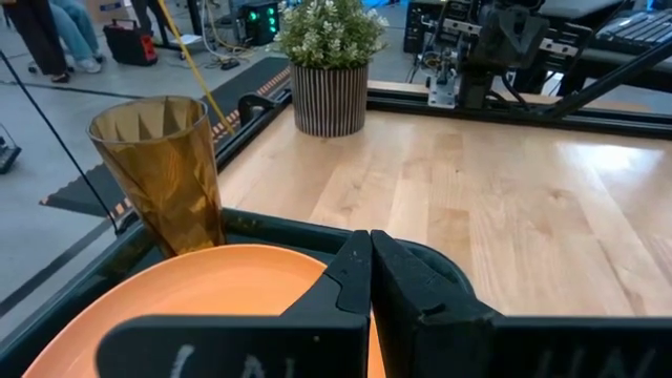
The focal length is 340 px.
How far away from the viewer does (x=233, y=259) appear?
317mm

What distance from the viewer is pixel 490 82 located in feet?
1.991

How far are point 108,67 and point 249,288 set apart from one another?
422.5cm

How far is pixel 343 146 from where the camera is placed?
55.4 cm

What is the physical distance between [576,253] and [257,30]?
4.475 meters

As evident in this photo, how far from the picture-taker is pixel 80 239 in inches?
61.02

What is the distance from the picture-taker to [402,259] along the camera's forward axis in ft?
0.271

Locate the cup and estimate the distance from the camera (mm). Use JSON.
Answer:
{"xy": [163, 173], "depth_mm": 259}

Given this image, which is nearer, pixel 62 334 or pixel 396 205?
pixel 62 334

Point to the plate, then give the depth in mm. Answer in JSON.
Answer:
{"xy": [211, 299], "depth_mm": 299}

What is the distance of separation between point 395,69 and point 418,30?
2.287 ft

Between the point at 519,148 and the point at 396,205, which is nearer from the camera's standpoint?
the point at 396,205

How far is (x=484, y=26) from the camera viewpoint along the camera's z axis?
43.1 centimetres

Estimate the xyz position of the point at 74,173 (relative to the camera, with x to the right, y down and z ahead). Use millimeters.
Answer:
(-1558, -108, 1977)

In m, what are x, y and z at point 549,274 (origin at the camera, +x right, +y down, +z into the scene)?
(0.213, 0.083, 0.339)

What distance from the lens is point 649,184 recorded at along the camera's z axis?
465 millimetres

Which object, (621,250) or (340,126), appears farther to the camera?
(340,126)

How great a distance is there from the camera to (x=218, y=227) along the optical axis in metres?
0.336

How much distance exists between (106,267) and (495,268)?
38.3 centimetres
